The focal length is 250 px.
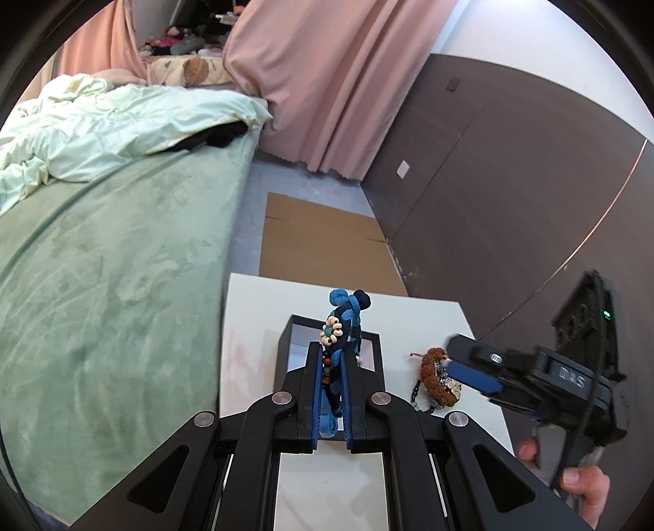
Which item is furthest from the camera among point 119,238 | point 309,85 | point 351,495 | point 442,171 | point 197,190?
point 309,85

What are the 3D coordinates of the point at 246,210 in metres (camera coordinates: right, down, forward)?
(-0.399, -0.355, 1.136)

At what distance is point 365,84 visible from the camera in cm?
112.7

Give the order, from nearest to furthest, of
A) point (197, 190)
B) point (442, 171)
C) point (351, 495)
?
1. point (351, 495)
2. point (197, 190)
3. point (442, 171)

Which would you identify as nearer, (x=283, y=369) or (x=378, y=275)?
(x=283, y=369)

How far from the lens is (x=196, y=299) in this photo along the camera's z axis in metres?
0.285

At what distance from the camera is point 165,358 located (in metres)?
0.221

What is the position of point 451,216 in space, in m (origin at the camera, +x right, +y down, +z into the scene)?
(0.520, -0.286, 0.955)

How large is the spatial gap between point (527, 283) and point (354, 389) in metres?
0.800

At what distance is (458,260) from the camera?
0.900 metres

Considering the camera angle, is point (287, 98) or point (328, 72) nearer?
point (328, 72)

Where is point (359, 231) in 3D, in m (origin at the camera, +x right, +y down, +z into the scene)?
(0.166, -0.287, 1.362)

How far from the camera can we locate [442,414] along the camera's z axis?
0.299m

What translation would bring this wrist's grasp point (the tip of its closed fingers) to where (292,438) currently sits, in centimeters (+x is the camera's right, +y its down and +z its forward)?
(-1.1, 1.2, -6.5)

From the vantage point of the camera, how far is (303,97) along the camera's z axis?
45.83 inches

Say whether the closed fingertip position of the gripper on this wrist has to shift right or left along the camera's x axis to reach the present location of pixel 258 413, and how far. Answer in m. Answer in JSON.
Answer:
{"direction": "left", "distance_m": 0.022}

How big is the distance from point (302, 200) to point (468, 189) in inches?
34.87

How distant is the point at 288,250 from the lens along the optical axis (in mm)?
1065

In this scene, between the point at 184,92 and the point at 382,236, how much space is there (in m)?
1.253

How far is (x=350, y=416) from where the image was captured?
73 millimetres

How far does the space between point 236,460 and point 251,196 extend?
1.330m

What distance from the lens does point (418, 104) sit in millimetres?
1171

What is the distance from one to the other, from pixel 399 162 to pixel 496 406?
1.382 meters

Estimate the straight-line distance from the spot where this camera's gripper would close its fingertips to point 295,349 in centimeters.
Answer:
12.7

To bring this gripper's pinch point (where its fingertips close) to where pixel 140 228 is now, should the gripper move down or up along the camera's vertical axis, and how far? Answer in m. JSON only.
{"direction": "up", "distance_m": 0.122}

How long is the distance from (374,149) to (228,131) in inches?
47.64

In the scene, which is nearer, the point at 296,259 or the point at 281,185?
the point at 296,259
